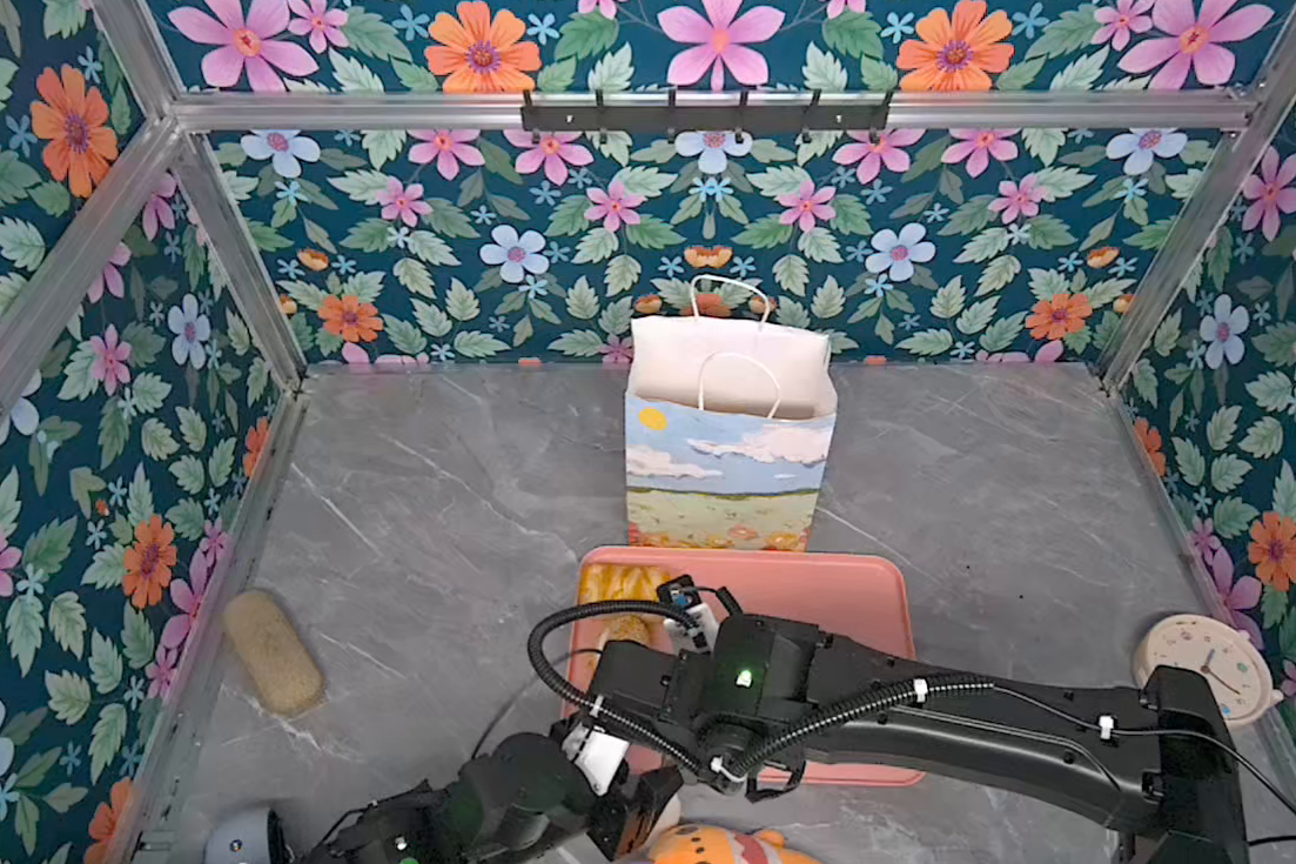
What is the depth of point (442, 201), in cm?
106.2
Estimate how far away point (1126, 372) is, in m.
1.246
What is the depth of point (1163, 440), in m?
1.166
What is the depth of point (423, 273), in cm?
114.2
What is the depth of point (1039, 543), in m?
1.053
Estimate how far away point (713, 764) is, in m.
0.488
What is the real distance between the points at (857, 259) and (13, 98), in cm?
90.6
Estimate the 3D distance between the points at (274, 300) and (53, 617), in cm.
51.5
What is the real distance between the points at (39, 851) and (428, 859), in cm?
46.8
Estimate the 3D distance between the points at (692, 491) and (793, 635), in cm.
43.5
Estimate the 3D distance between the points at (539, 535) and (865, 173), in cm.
59.2
